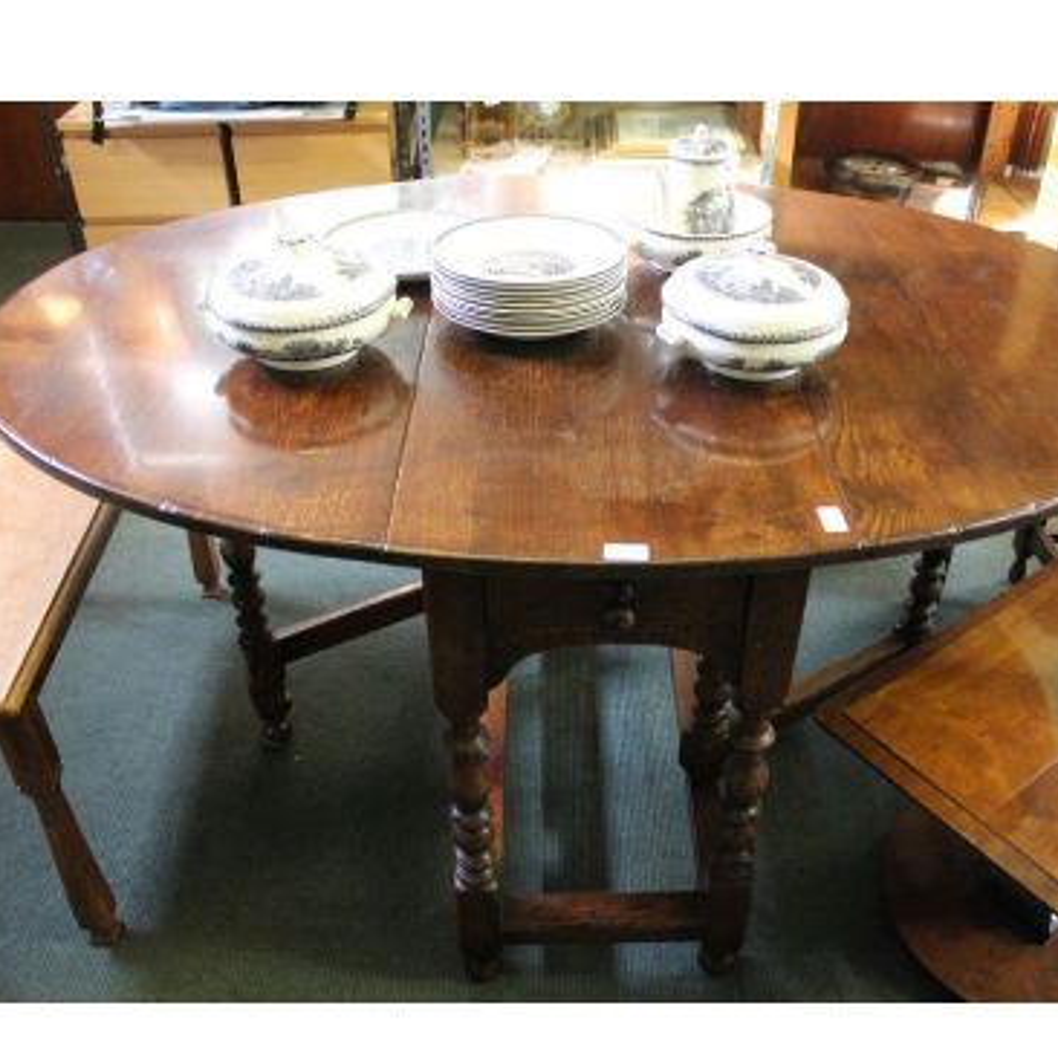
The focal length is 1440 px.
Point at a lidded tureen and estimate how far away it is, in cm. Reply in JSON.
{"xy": [302, 304], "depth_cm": 178.2}
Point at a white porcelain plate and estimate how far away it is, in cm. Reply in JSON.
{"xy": [527, 250], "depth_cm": 206.4}
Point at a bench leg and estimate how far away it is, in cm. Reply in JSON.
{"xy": [59, 825], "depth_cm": 213.4}
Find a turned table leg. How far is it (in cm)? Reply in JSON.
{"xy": [466, 761], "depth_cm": 195.2}
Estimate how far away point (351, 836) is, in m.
2.50
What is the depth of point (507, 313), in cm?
191.2
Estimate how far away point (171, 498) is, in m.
1.64
